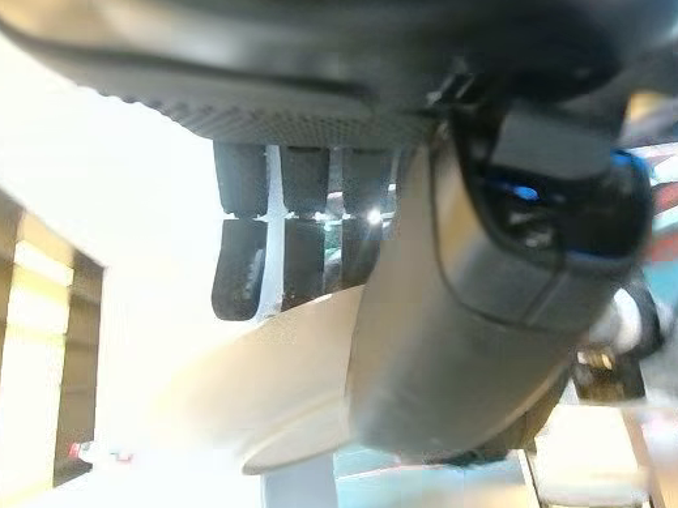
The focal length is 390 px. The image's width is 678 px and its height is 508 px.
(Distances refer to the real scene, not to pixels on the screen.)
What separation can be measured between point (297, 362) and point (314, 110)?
6.8 cm

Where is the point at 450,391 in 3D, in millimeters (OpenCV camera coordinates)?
(21, 26, 73)

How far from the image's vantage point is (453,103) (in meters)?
0.060

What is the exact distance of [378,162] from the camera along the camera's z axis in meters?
0.105

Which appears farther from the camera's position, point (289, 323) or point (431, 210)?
point (289, 323)

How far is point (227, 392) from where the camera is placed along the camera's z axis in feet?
0.378

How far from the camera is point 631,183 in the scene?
61mm

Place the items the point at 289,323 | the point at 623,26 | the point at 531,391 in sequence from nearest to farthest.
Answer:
the point at 623,26 < the point at 531,391 < the point at 289,323

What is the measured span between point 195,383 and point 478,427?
0.264 ft

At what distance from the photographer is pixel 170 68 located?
0.063 metres

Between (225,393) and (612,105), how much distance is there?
111mm

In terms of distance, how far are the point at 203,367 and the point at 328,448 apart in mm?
44

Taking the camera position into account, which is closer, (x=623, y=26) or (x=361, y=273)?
(x=623, y=26)

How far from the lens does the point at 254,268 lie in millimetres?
127

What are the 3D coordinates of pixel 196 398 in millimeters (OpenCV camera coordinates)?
(-41, 42, 118)

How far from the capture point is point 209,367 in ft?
0.387

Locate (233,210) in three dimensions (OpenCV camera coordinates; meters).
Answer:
(-0.034, -0.013, 0.129)

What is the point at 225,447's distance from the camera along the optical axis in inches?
4.56

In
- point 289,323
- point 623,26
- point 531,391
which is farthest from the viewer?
point 289,323

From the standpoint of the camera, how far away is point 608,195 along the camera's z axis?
0.196 ft

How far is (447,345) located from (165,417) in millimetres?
95

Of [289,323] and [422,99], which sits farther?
[289,323]

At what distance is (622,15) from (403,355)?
6.0 centimetres
